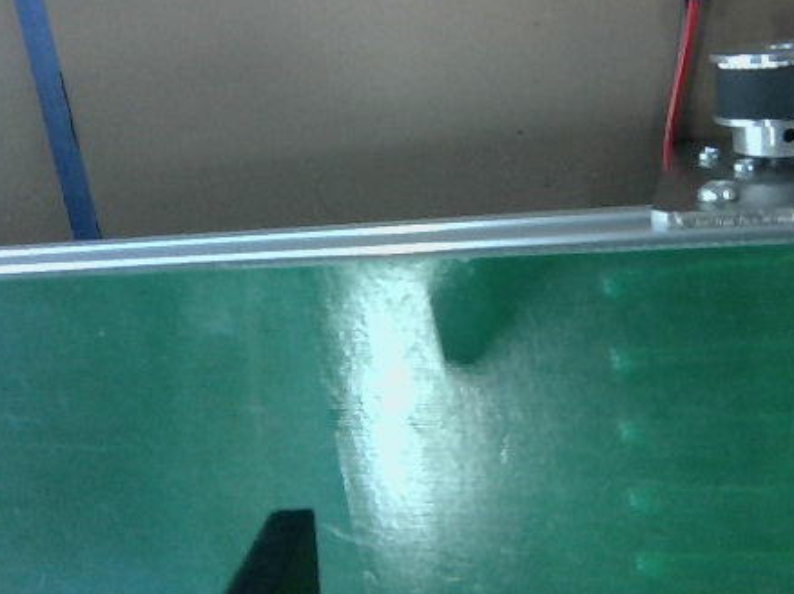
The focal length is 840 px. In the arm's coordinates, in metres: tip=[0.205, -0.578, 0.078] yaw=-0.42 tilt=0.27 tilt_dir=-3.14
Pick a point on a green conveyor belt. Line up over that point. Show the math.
Green conveyor belt: pixel (591, 450)
Where the gripper would land: (574, 502)
Offset right in the picture ≈ 0.004 m
Offset up in the picture ≈ 0.011 m
Picture right, in the arm's axes = (cos(yaw), sin(yaw)) = (cos(-0.42), sin(-0.42)) = (0.913, -0.408)
Picture up, in the arm's axes = (-sin(yaw), cos(yaw)) = (0.408, 0.913)
Move = offset right × picture right + offset up × picture up = 0.004 × (0.913, -0.408) + 0.011 × (0.408, 0.913) = (0.008, 0.008) m
Goal = tip + move = (0.205, -0.578) + (0.008, 0.008) = (0.213, -0.570) m
Length of the move = √(0.008² + 0.008²) = 0.011 m
Lined up to begin with (within 0.02 m)? 0.011 < 0.02, so yes
